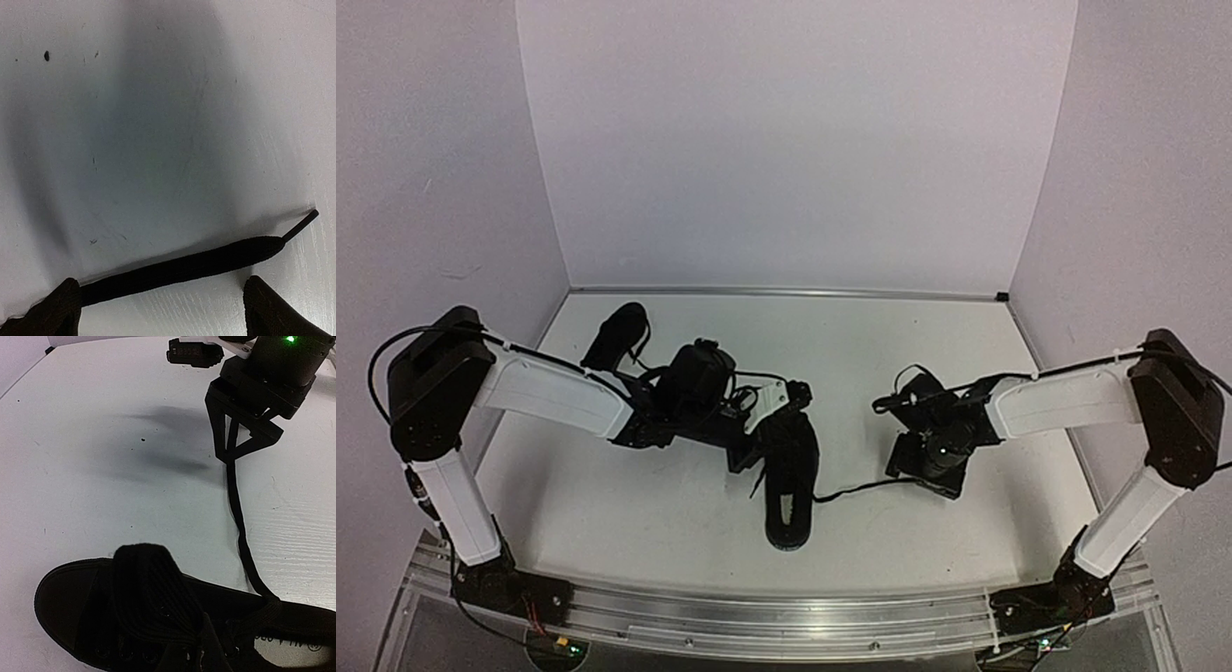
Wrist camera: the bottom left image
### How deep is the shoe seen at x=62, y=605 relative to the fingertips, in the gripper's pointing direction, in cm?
2.9 cm.

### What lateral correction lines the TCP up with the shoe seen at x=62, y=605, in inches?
Left 3.7 in.

